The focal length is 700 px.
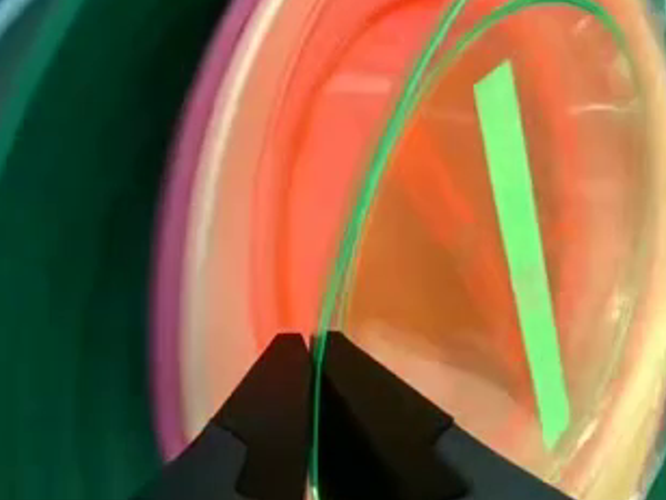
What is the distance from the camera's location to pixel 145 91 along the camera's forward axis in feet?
0.390

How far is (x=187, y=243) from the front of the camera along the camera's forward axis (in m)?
0.107

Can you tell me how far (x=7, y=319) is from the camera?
0.105 meters

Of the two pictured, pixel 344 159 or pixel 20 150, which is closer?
pixel 20 150

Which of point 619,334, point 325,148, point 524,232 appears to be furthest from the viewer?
point 619,334

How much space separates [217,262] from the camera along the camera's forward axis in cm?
11.0

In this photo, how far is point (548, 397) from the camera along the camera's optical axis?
0.196m

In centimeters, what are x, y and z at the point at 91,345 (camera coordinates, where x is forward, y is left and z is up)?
(12.1, 4.3, -1.7)

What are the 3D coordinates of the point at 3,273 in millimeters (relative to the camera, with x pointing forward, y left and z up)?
(103, 51, -4)

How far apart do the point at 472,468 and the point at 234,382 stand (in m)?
0.055

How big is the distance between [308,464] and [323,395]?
0.067ft

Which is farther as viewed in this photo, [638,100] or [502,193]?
[638,100]

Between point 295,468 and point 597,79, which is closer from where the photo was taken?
point 295,468

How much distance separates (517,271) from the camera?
181mm

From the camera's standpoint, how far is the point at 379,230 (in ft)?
0.491

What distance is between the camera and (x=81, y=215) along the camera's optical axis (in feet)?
0.375

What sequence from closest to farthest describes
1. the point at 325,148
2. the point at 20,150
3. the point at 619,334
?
1. the point at 20,150
2. the point at 325,148
3. the point at 619,334

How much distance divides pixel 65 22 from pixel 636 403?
0.622ft

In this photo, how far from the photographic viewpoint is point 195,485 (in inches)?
2.35

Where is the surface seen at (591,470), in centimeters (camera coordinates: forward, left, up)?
(20.6, -7.1, -6.1)

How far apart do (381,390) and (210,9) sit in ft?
0.254

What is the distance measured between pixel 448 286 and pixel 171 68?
0.082 metres

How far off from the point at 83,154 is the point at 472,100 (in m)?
0.090
